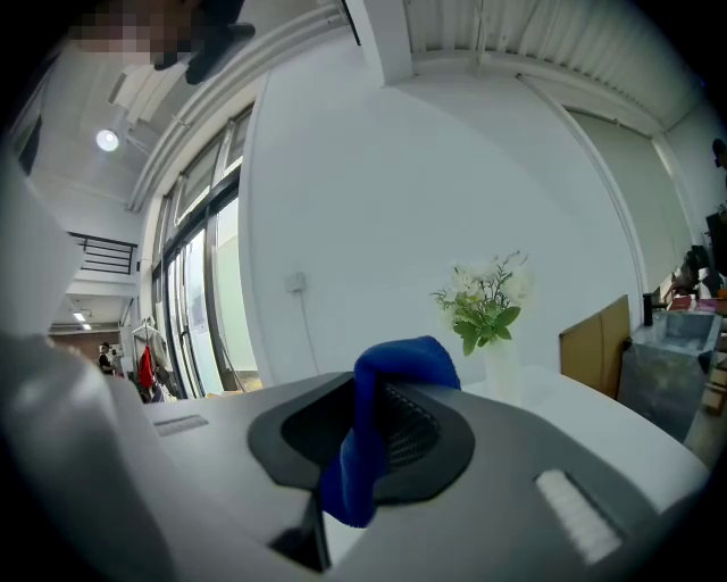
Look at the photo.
Depth estimate for pixel (418, 254), please. (Unit: inches) A rough figure will do.
Answer: 25 inches
Point to the blue cloth.
Answer: (398, 365)
Checking: how far is pixel (370, 301) from my camera right now in inches? A rough figure will do.
Answer: 27 inches
